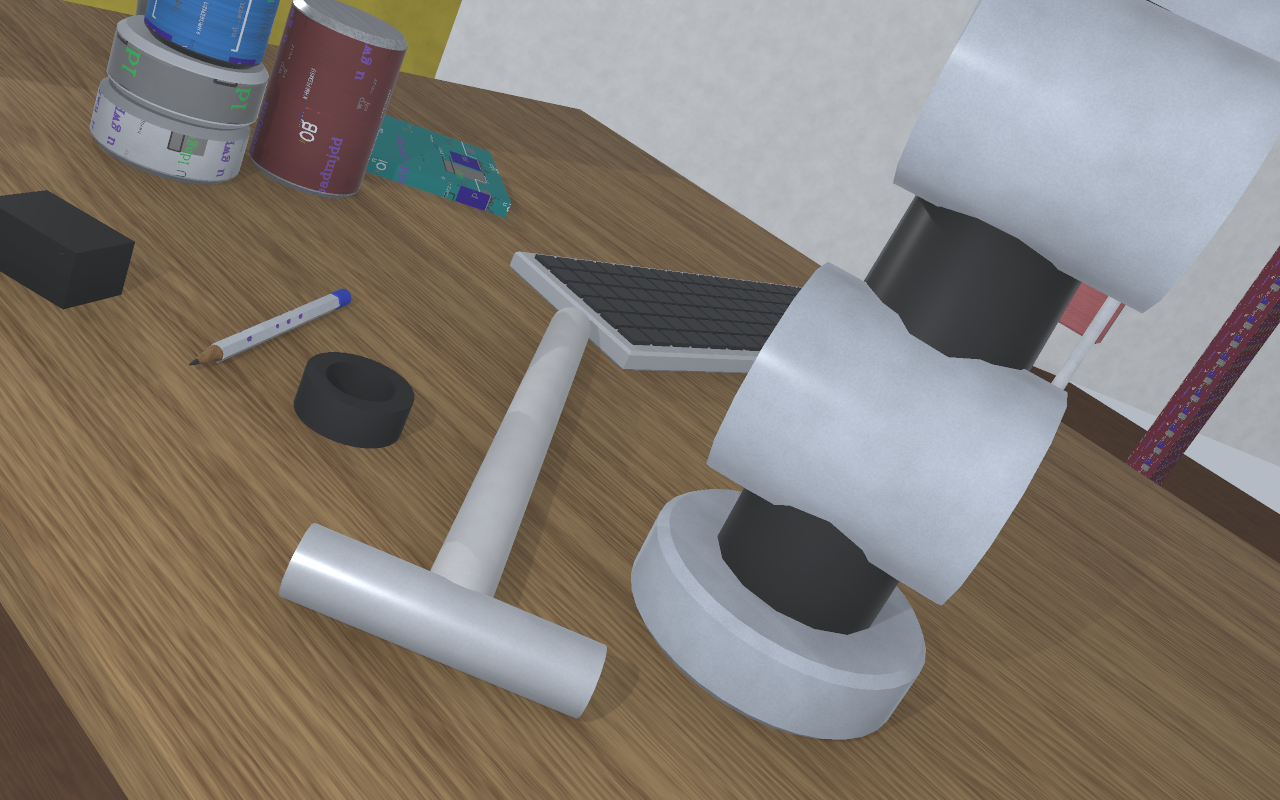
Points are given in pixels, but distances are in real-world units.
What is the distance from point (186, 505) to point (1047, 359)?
4667 millimetres

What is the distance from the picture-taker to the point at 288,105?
68.7 centimetres

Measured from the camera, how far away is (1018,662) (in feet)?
1.86

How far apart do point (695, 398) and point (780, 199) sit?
3.66 meters

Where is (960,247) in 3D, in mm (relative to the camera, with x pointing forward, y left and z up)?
(416, -121, 57)

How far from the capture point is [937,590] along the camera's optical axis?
0.41m

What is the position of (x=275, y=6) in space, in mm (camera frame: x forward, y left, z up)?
(634, 209, 226)

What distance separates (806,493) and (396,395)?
0.19 meters

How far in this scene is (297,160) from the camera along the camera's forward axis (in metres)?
0.70

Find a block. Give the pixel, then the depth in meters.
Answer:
(61, 250), 0.466 meters

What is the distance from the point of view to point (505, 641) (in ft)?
1.22

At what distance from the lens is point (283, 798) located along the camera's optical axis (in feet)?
1.01

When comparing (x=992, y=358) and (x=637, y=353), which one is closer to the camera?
(x=992, y=358)

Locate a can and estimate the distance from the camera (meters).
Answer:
[165,140], 0.624 meters

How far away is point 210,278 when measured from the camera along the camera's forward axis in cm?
55.6

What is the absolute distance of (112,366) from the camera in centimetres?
45.3

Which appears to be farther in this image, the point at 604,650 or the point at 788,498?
the point at 788,498

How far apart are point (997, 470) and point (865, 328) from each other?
2.74 inches

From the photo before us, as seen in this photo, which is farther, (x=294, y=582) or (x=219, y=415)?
(x=219, y=415)
